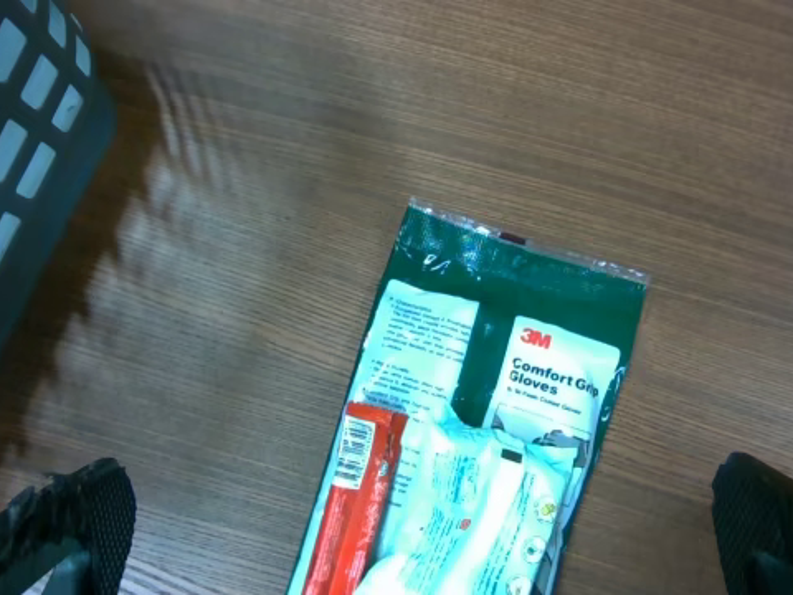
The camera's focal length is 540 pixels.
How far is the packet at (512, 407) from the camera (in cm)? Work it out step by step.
Actual size ≈ 13.6 cm
Opposite edges: (359, 356), (603, 438)
Size in pixels = √((603 - 359)² + (438 - 356)²) = 257 px
Distance from the camera = focal length · actual size / size in pixels = 540 · 13.6 / 257 = 28.6 cm
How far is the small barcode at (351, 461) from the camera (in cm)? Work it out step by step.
Actual size ≈ 3.2 cm
Opposite edges: (346, 488), (360, 420)
Size in pixels = √((360 - 346)² + (488 - 420)²) = 69 px
Distance from the camera = focal length · actual size / size in pixels = 540 · 3.2 / 69 = 25.0 cm
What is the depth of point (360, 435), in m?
0.262
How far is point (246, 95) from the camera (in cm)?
31.6
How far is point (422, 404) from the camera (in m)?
0.274
